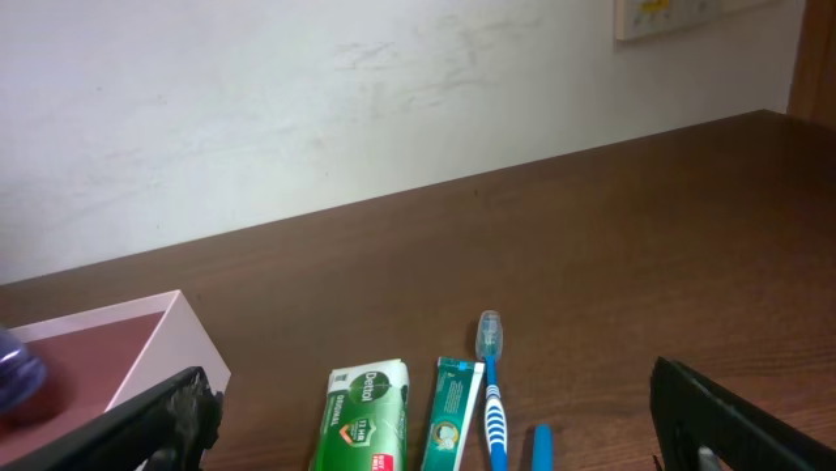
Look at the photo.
the green Dettol pack lateral side vs the fingertips	left
gap fingertips the green toothpaste tube seen at x=457, y=383	21 centimeters
the toothbrush seen at x=489, y=335 lateral displacement from the fingertips	5 centimeters to the right
TCP approach distance the toothbrush seen at x=489, y=335	18 centimeters
